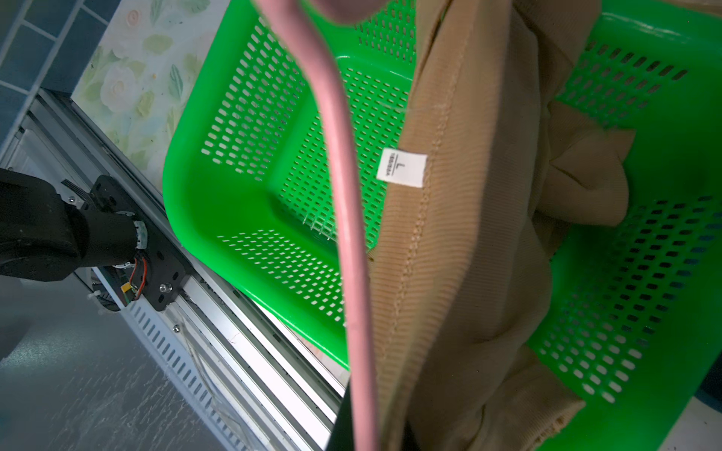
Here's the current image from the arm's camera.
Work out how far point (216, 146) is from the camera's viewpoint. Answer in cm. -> 23.2 centimetres.
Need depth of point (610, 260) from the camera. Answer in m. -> 0.194 metres.
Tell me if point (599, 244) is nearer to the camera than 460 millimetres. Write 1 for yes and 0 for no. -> 1
